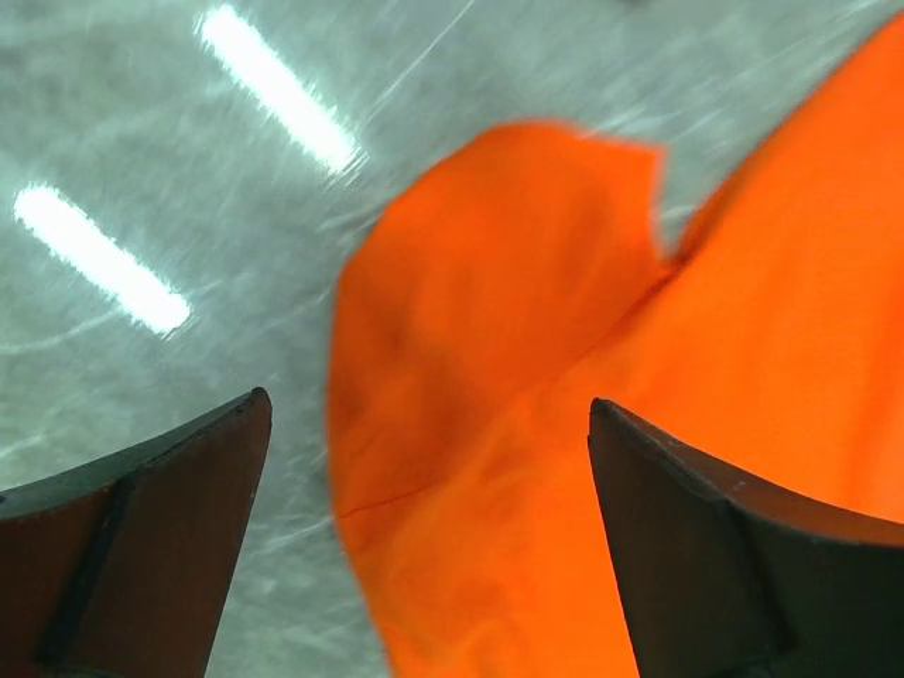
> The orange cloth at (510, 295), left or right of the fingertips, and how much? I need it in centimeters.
That's 3.4 centimeters right.
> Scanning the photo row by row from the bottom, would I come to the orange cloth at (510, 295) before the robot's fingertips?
No.
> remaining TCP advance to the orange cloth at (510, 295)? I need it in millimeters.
Roughly 110 millimeters ahead of the tips.
